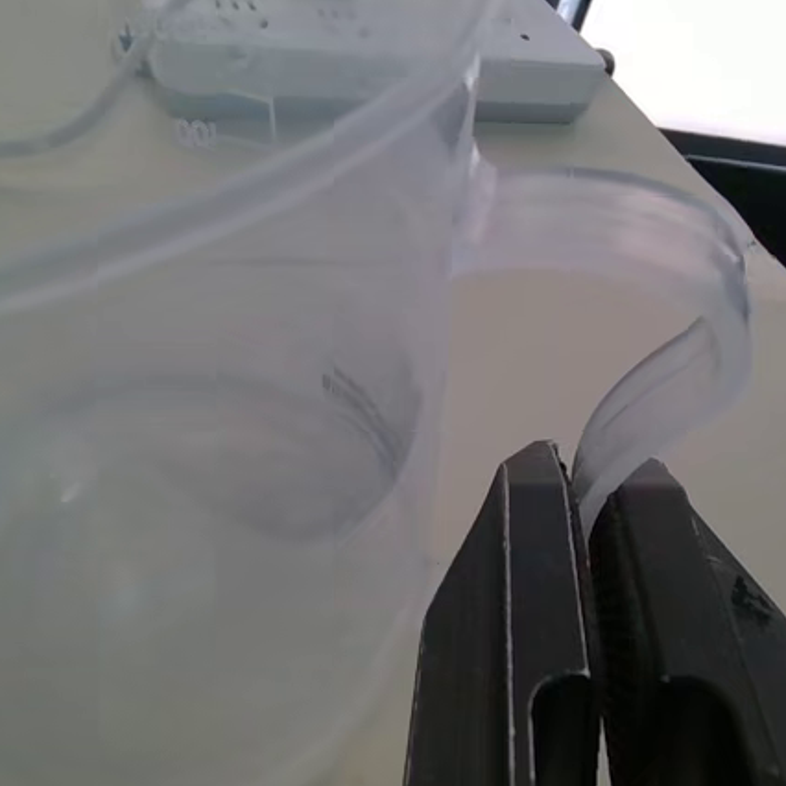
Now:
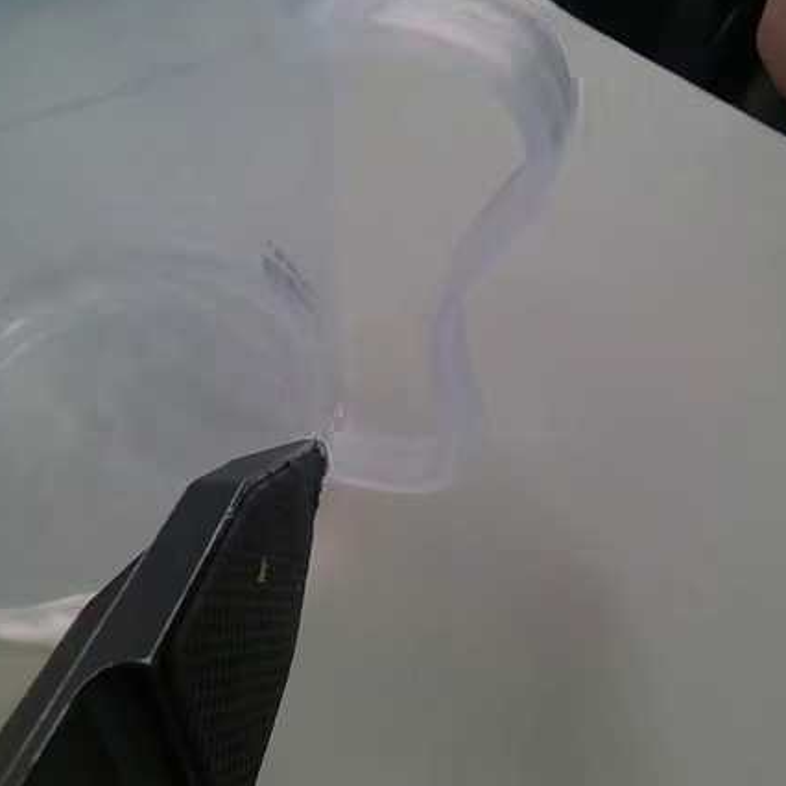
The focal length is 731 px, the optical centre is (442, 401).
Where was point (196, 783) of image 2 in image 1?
on the gripper
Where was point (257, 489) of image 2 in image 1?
on the gripper
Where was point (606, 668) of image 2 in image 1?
out of view
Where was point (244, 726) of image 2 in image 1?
on the gripper
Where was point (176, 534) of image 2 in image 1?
on the gripper
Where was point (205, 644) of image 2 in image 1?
on the gripper
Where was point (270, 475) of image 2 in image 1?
on the gripper
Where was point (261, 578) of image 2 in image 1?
on the gripper
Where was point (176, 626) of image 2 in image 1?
on the gripper
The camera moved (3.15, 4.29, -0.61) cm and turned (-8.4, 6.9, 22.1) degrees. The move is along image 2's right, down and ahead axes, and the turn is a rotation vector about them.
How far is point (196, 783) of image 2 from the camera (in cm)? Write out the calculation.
Match in image 1: it moves with the camera, so can't triangulate
Depth by eye ~ 6.1 cm
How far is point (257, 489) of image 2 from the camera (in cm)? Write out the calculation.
Match in image 1: it moves with the camera, so can't triangulate
Depth by eye ~ 7.6 cm
